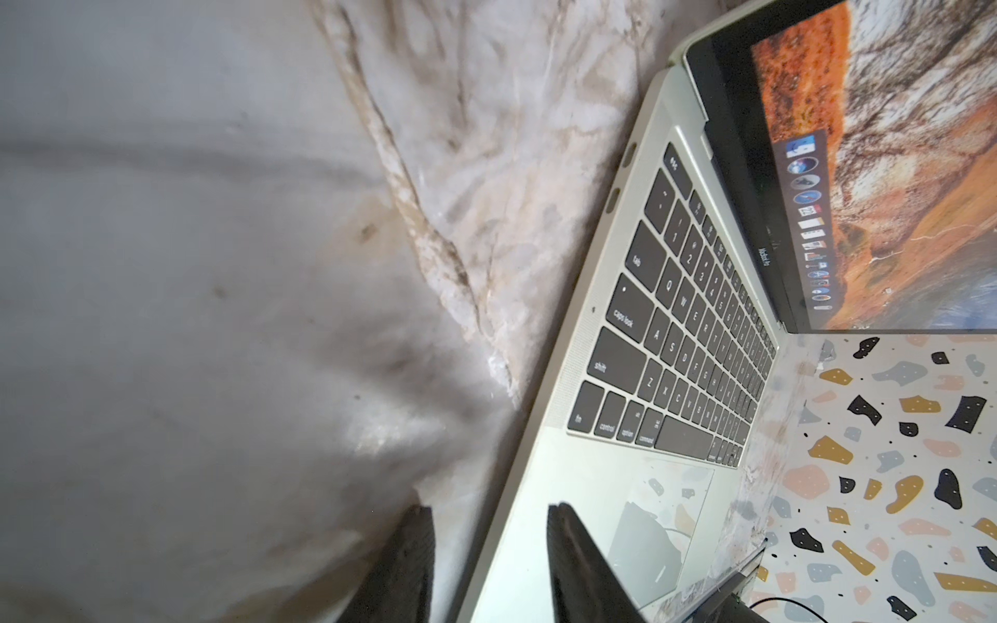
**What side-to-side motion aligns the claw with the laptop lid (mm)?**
Right 120 mm.

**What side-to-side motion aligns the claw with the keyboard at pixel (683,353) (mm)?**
Right 93 mm.

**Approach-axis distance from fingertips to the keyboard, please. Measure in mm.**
83 mm.

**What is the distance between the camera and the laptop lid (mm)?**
117 mm.

